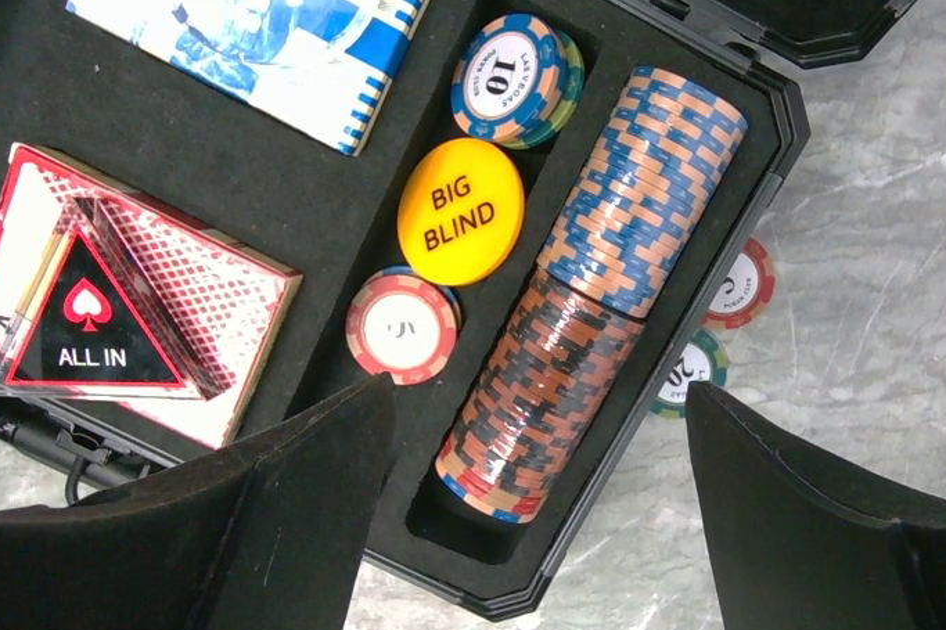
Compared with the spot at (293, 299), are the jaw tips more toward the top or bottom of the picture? bottom
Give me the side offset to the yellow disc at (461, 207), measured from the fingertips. 26 millimeters left
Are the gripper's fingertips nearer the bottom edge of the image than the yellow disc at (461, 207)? yes
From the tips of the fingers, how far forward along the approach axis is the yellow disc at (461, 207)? about 70 millimeters
